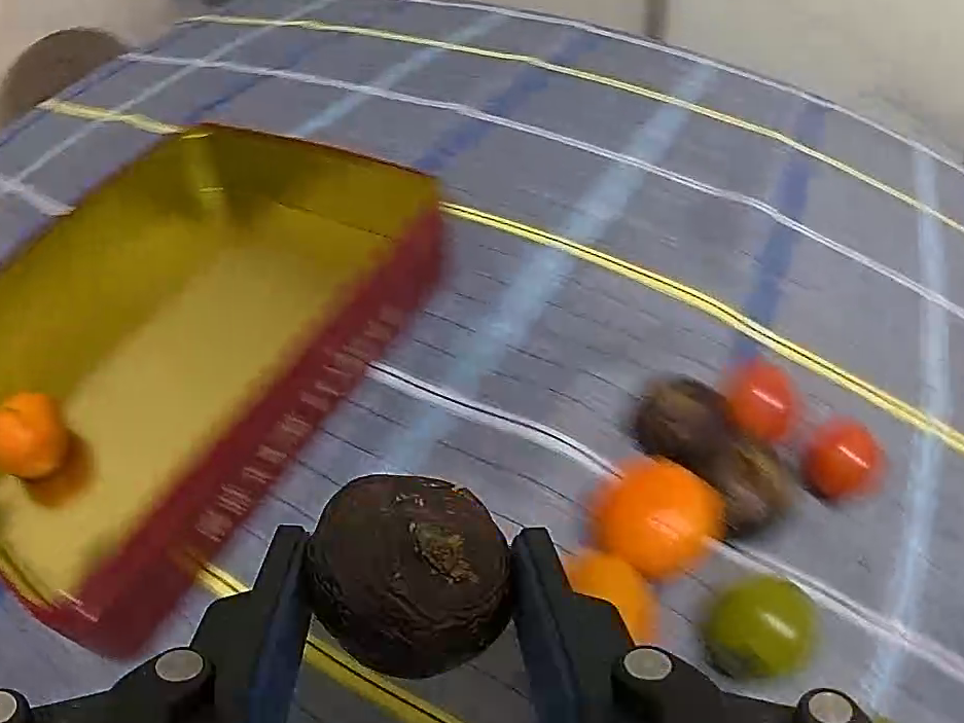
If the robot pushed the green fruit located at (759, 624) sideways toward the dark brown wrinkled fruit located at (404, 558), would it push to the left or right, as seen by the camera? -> Left
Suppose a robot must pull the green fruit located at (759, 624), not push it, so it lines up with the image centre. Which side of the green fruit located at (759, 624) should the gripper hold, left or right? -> Left
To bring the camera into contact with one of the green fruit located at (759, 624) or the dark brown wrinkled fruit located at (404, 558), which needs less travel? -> The dark brown wrinkled fruit
